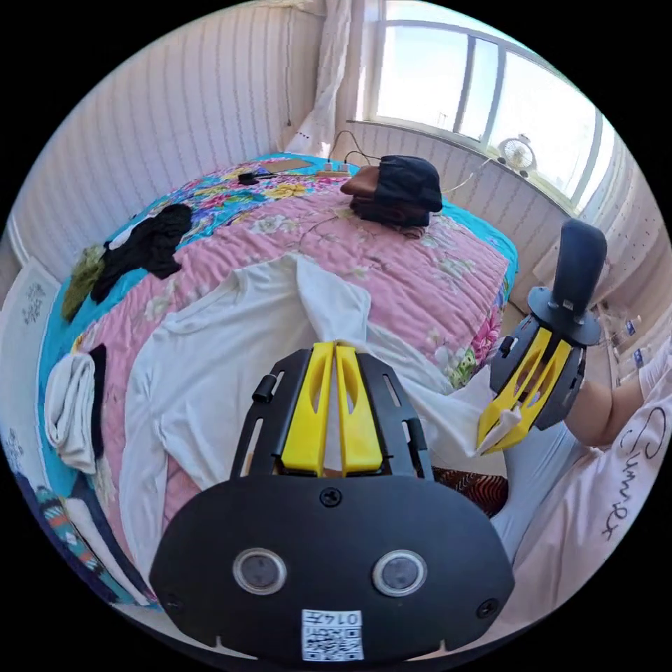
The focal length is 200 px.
1. what is distance of the spot at pixel (262, 500) to the camera
Tell me briefly.
Close to 4.3 cm.
2. what is distance of the white shirt at pixel (208, 363) to the camera
Tell me briefly.
Close to 38.0 cm.
3. what is distance of the spot at pixel (484, 201) to the camera
Tell me briefly.
Close to 108.3 cm.
4. what is distance of the spot at pixel (509, 275) to the camera
Tell me briefly.
Close to 64.9 cm.
5. what is distance of the spot at pixel (241, 407) to the camera
Tell me briefly.
Close to 33.3 cm.
6. what is distance of the spot at pixel (392, 270) to the camera
Tell me briefly.
Close to 55.2 cm.
7. Which is closer to where the photo was taken from, the spot at pixel (329, 512) or the spot at pixel (221, 238)? Answer in a sentence.
The spot at pixel (329, 512) is closest.
8. What is the direct line distance between the spot at pixel (392, 270) and the white shirt at pixel (208, 363)? Answer in a sentence.
They're about 54.4 cm apart.
